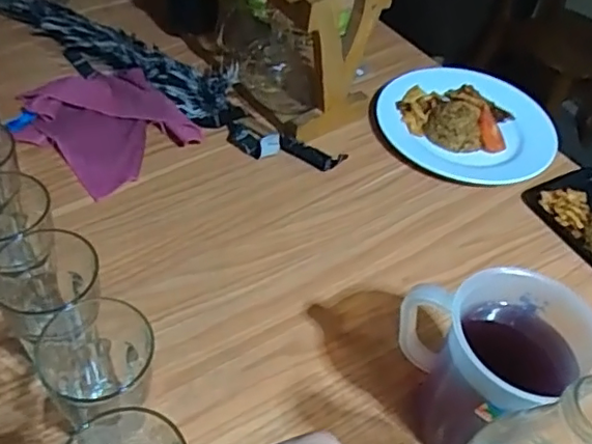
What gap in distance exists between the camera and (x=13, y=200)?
0.609 meters

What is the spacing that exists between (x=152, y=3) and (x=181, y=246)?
570mm

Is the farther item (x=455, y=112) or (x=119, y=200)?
(x=455, y=112)

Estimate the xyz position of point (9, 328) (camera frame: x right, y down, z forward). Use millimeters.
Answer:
(-286, 106, 596)

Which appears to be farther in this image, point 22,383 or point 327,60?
point 327,60

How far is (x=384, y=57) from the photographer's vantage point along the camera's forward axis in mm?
1022

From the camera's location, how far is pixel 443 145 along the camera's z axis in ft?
2.788

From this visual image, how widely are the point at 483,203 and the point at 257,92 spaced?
35.2cm

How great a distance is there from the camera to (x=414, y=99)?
35.89 inches

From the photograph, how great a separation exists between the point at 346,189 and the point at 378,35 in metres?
0.382

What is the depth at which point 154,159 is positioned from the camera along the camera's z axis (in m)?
0.797

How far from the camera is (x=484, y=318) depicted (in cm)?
54.1

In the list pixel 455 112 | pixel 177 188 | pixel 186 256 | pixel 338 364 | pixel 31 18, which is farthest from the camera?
pixel 31 18

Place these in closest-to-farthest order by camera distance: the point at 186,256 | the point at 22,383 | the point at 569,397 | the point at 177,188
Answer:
the point at 569,397
the point at 22,383
the point at 186,256
the point at 177,188

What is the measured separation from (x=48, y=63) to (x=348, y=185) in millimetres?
512

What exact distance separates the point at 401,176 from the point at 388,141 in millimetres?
76

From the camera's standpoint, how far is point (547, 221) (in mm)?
784

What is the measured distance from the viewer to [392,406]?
0.597m

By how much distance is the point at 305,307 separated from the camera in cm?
66.1

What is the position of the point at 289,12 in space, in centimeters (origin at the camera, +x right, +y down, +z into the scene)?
(-0.8, -26.6, 76.9)

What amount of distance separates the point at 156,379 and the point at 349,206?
327 millimetres

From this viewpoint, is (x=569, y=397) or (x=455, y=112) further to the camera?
(x=455, y=112)

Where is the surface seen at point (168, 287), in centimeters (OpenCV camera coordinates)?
(-14.0, 7.2, 65.7)
